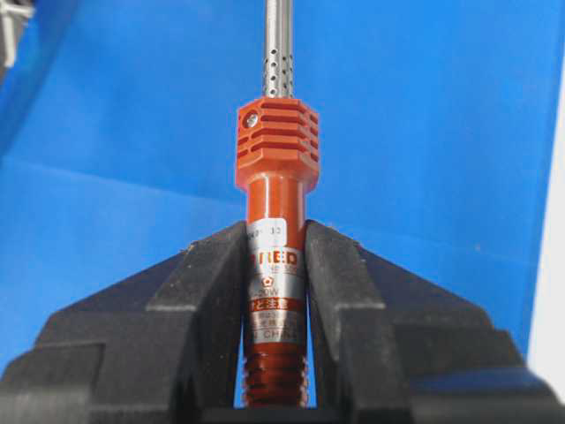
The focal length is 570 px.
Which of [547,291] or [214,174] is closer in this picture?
[547,291]

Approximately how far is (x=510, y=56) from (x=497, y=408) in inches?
10.46

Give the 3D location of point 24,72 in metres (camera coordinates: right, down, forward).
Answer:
(-0.141, -0.082, 0.317)

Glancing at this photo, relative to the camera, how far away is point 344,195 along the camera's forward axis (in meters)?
0.28

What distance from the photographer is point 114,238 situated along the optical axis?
279mm

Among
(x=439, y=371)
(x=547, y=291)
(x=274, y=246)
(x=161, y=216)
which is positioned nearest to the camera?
(x=439, y=371)

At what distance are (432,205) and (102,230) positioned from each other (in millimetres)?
159

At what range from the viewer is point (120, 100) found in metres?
0.31

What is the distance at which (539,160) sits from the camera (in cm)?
27.1

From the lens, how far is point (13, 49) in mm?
321

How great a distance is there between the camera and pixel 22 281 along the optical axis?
0.28 m

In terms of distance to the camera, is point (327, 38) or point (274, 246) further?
point (327, 38)

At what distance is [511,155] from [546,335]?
0.09 meters

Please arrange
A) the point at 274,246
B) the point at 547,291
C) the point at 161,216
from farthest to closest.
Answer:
the point at 161,216, the point at 547,291, the point at 274,246

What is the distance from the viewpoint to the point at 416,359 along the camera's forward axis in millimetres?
72

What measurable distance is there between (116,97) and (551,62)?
0.22 m

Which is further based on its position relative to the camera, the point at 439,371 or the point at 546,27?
the point at 546,27

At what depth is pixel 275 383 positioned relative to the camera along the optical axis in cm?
13.6

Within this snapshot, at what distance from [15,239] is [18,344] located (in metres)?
0.05

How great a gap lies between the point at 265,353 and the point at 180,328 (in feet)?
0.21

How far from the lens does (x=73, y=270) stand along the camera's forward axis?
27.7 cm

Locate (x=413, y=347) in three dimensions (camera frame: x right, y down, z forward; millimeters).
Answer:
(17, 16, 74)

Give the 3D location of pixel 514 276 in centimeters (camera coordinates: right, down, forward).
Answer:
(10.5, 2.5, 25.5)
